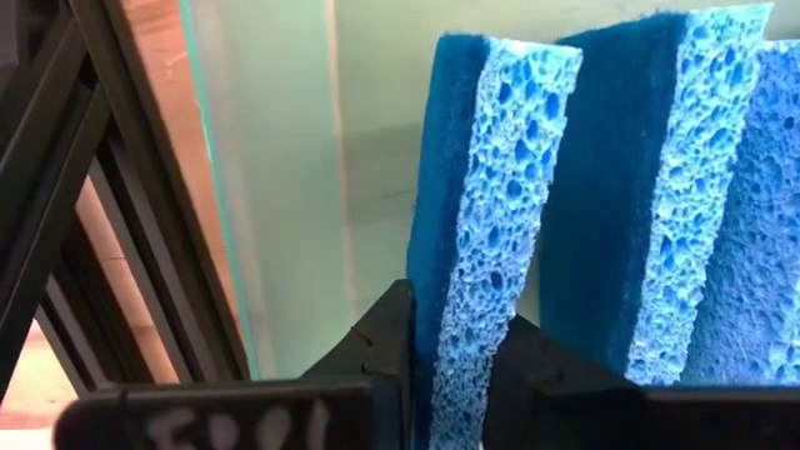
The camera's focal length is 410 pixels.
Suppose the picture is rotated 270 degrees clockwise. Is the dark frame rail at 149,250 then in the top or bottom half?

bottom

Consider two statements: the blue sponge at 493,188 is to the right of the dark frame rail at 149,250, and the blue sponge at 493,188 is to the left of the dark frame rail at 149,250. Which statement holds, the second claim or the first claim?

the first claim

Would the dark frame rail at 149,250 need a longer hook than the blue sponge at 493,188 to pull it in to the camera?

yes

